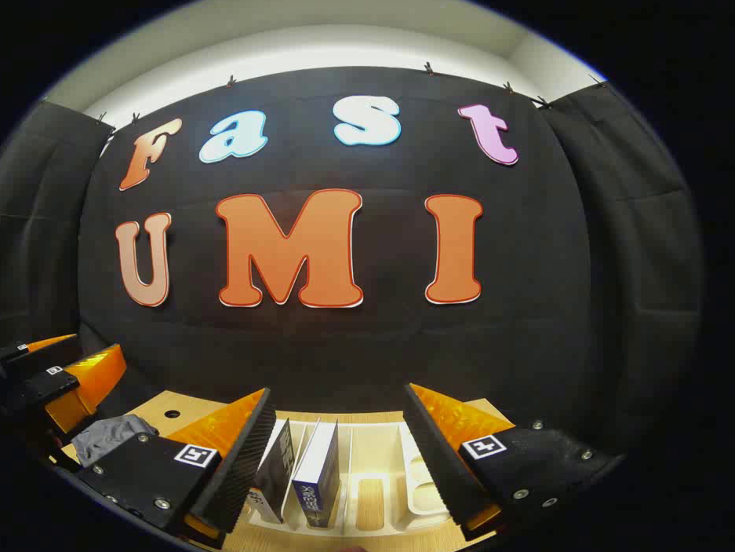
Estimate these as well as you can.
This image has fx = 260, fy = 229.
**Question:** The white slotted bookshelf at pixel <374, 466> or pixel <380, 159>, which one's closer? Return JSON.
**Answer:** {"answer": "white slotted bookshelf at pixel <374, 466>"}

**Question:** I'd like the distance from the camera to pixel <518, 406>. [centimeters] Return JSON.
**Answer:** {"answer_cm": 66.7}

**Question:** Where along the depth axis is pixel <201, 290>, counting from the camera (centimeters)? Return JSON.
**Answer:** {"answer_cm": 56.9}

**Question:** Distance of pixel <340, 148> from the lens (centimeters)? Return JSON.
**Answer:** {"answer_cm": 55.3}

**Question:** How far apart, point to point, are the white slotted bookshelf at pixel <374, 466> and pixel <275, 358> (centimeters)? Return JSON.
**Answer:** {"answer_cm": 40.1}

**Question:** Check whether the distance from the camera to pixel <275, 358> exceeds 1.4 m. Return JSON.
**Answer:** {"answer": false}

